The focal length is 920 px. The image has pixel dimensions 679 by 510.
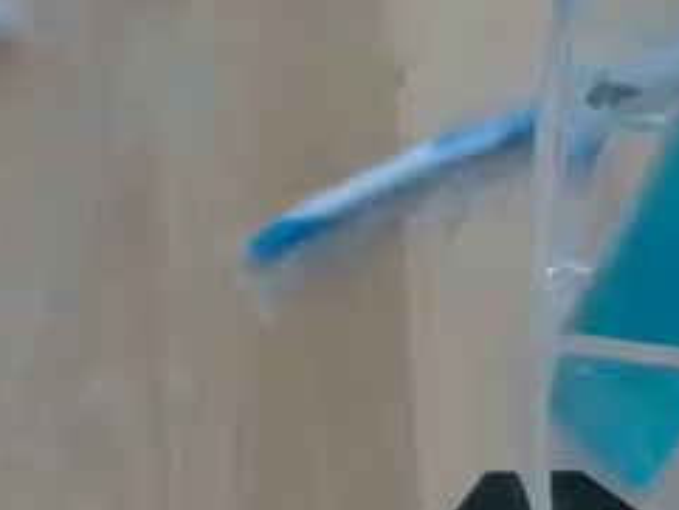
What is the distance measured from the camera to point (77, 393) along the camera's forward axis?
26.0cm

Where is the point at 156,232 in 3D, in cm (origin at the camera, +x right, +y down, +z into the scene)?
(-5.5, -0.6, 28.9)

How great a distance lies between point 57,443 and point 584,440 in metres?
0.15

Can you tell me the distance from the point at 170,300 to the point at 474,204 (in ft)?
0.31

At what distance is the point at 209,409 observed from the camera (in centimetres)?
24.9

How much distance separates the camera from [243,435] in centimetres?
24.2

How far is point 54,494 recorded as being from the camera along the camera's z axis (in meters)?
0.24

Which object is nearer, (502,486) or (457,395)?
(502,486)

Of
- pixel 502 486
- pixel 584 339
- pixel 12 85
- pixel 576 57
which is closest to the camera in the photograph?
pixel 502 486

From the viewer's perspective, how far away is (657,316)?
15.2cm

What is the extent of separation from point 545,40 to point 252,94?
9.9cm

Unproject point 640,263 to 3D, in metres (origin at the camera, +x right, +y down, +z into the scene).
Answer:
(0.051, 0.001, 0.151)

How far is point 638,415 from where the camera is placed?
0.16 metres

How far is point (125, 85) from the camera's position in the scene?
12.96 inches

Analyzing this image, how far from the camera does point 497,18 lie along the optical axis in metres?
0.32

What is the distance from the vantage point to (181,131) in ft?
1.02

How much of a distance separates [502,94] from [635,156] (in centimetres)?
4.9

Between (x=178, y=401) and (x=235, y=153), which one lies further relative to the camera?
(x=235, y=153)

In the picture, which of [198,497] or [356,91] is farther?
[356,91]

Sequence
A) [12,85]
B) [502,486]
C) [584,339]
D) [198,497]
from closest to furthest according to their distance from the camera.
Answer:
[502,486]
[584,339]
[198,497]
[12,85]

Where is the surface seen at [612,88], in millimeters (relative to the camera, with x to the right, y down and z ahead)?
(87, -52, 287)

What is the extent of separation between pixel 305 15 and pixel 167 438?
163 millimetres

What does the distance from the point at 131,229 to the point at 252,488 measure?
98 mm
